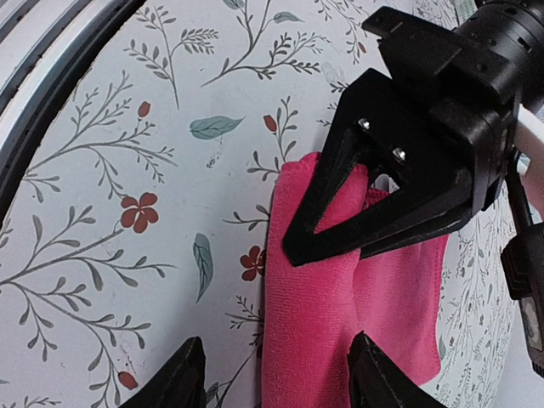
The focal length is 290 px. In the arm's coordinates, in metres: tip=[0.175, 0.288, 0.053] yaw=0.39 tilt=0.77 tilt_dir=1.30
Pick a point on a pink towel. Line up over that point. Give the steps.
Pink towel: pixel (320, 303)
Where the gripper would land: (227, 320)
Offset right in the picture: about 0.025 m
Offset up in the picture: about 0.013 m
Picture right, in the arm's axes = (cos(yaw), sin(yaw)) = (cos(0.39), sin(0.39)) = (0.925, 0.380)
Picture up, in the arm's axes = (-sin(yaw), cos(yaw)) = (-0.380, 0.925)
Move = offset right * picture right + offset up * picture up = 0.025 * (0.925, 0.380) + 0.013 * (-0.380, 0.925) = (0.018, 0.022) m
Target = tip + move = (0.175, 0.288) + (0.018, 0.022) = (0.193, 0.310) m
Distance to move = sqrt(0.018^2 + 0.022^2) = 0.028 m
Already lined up (within 0.02 m)? 0.028 >= 0.02, so no
